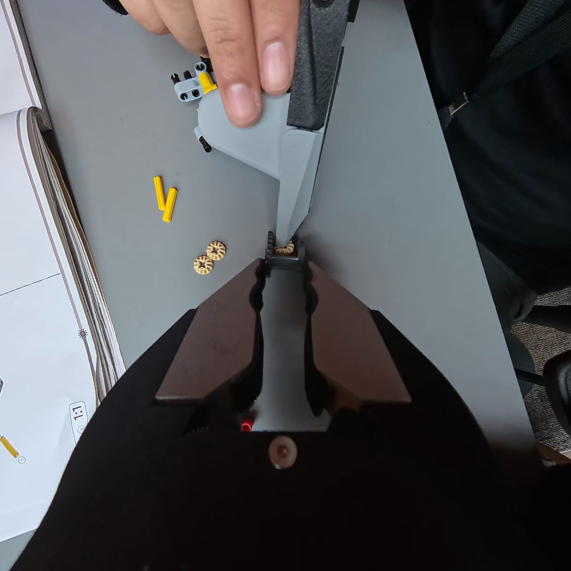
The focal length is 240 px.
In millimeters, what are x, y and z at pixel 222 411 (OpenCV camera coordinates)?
(-16, 32, 61)

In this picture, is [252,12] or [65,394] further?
[65,394]

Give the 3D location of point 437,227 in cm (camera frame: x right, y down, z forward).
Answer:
(10.3, -3.9, 16.3)

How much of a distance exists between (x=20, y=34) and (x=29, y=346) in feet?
0.733

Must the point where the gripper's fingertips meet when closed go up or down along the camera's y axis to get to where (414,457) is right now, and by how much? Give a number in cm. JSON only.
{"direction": "down", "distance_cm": 5.1}

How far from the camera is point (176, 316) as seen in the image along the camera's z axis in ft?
0.529

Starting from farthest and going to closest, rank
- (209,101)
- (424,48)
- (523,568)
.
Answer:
1. (424,48)
2. (209,101)
3. (523,568)

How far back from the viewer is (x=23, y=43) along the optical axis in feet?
0.564

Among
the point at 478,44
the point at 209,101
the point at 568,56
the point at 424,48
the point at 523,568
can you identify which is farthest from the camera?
the point at 424,48

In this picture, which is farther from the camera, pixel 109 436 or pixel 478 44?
pixel 478 44

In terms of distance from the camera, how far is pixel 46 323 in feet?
0.512

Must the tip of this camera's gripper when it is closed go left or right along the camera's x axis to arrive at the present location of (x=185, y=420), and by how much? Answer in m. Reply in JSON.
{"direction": "left", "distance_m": 0.024}

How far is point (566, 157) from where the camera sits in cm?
16.7

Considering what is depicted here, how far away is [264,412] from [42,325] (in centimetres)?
15.5

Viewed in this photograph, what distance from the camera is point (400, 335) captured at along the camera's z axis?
0.083 meters

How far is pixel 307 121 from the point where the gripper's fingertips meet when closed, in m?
0.077

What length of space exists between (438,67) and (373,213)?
0.477 ft

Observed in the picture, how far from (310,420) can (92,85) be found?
28.0 cm

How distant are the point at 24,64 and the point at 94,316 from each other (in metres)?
0.189

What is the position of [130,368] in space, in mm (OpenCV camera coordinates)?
(-46, 25, 72)

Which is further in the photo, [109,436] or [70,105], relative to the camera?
[70,105]

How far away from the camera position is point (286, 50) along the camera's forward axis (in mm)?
89

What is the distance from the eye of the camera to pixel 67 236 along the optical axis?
0.523ft

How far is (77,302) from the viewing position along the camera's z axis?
0.153 m

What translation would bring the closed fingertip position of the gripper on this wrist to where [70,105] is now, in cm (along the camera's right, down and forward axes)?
(-15.5, -11.5, 2.0)

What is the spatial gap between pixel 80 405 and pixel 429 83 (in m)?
0.353

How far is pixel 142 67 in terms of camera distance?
0.174m
